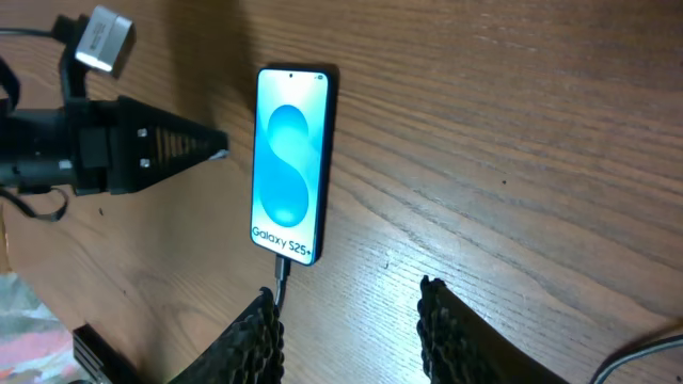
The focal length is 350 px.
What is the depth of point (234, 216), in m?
0.342
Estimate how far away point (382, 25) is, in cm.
23.1
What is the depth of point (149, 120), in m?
0.243
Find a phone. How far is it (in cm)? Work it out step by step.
Position in the image: (297, 91)
Endpoints: (286, 256), (298, 68)
Size in pixels = √((298 − 286)² + (256 − 68)²) = 188 px
True size ≈ 15.5 cm
Depth = focal length × true size / size in pixels = 350 × 15.5 / 188 = 28.9 cm
